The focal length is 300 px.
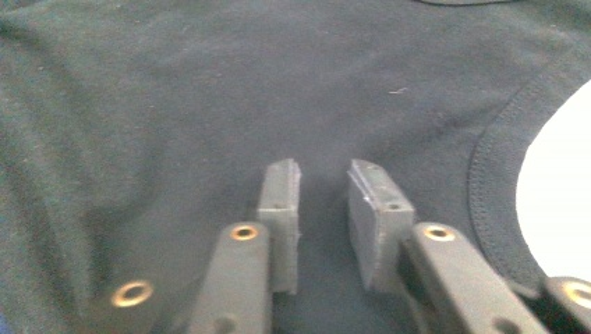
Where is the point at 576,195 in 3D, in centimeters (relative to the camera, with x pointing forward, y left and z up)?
(12.2, -11.4, -1.2)

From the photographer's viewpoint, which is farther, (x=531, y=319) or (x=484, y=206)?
(x=484, y=206)

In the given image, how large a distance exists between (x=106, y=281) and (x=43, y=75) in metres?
0.127

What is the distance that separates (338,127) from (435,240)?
74 millimetres

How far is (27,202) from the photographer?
11.6 cm

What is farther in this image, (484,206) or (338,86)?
(338,86)

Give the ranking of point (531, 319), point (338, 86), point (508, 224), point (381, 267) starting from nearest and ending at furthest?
point (531, 319), point (381, 267), point (508, 224), point (338, 86)

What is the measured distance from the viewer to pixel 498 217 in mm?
102

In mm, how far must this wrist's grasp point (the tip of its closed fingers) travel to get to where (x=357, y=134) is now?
31

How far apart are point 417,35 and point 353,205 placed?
113mm

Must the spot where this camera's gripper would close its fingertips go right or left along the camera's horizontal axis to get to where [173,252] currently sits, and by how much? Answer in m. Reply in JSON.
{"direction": "left", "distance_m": 0.052}

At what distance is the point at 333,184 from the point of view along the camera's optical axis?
0.115 m

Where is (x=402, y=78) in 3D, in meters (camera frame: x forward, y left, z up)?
(0.145, -0.052, 0.042)

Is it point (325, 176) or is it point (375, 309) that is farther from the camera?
point (325, 176)

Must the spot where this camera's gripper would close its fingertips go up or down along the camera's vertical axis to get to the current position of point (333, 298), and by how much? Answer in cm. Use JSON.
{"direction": "down", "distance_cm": 3.4}

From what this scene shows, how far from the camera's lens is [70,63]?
162 mm

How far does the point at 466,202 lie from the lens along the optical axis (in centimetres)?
10.8

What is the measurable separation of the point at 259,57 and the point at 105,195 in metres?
0.097

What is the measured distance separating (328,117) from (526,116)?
0.082 meters

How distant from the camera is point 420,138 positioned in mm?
125

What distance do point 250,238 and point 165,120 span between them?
0.315ft

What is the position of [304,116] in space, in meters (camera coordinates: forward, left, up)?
(0.136, -0.004, 0.022)

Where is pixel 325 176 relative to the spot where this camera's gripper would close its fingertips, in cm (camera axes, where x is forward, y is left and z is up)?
(0.5, -0.3, 0.3)

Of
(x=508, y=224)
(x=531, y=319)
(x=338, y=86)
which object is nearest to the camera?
(x=531, y=319)

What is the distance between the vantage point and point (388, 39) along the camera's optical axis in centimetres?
15.9

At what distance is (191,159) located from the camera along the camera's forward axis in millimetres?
129

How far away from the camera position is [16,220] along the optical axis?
11.1cm
